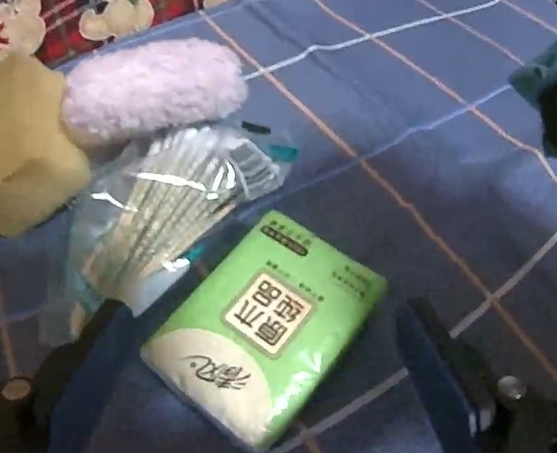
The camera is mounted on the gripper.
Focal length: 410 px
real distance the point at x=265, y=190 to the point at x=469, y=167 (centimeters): 10.9
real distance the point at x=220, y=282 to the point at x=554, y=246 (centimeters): 15.3
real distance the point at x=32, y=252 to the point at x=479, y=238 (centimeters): 20.4
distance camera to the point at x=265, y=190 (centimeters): 16.1
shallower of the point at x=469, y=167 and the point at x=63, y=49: point at x=469, y=167
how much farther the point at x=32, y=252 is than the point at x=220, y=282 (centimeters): 3.7
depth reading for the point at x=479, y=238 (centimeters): 16.7
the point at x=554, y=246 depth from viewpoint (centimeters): 16.2
